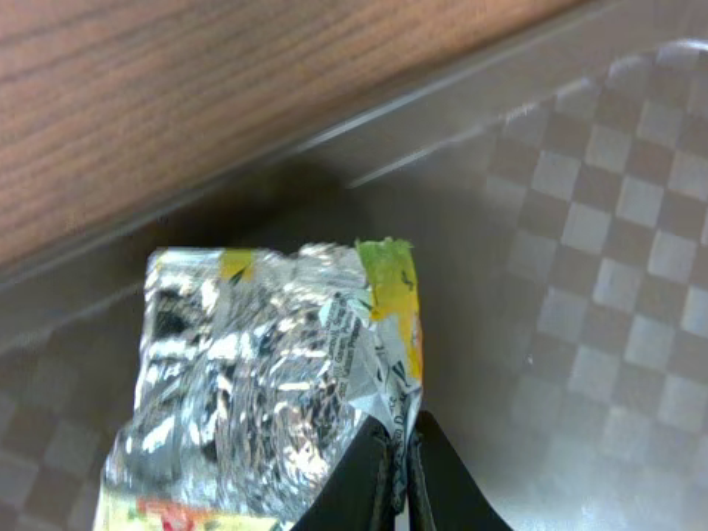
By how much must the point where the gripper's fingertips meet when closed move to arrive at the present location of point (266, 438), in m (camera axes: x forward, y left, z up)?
(0.003, 0.025, -0.001)

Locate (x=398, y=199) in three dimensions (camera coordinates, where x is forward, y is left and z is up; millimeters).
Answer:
(137, -13, 19)

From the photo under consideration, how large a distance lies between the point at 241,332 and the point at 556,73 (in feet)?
0.38

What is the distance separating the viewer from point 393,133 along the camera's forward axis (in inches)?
5.41

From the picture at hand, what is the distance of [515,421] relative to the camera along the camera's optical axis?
0.412ft

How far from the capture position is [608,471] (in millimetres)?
121

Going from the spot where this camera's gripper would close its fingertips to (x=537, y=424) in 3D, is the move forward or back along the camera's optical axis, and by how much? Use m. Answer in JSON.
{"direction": "forward", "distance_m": 0.030}

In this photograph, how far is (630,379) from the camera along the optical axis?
0.12 meters

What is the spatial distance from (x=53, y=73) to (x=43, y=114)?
13 mm

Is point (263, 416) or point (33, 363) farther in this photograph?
point (33, 363)

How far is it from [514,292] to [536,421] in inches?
1.38

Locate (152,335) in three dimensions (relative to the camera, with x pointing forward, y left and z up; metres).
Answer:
(0.112, 0.045, -0.016)

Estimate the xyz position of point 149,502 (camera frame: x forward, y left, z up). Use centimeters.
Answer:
(10.7, 4.4, -5.1)

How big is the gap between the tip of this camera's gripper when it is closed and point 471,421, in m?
0.04

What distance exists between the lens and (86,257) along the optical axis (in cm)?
13.2

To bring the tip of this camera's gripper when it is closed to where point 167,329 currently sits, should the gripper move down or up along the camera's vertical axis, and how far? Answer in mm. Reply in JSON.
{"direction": "up", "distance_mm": 20}

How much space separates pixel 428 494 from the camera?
0.202ft

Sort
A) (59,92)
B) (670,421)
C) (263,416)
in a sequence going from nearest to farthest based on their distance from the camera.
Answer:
1. (263,416)
2. (670,421)
3. (59,92)

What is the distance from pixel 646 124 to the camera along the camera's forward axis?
0.440ft

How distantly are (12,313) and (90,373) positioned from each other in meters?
0.03

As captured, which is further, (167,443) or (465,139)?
(465,139)

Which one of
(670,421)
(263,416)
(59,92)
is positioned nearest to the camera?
(263,416)

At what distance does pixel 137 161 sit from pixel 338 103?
0.06 meters

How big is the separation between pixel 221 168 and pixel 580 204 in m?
0.10

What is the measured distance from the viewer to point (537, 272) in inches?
5.16

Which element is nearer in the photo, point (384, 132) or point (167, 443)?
point (167, 443)

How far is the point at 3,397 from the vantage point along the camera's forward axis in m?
0.14
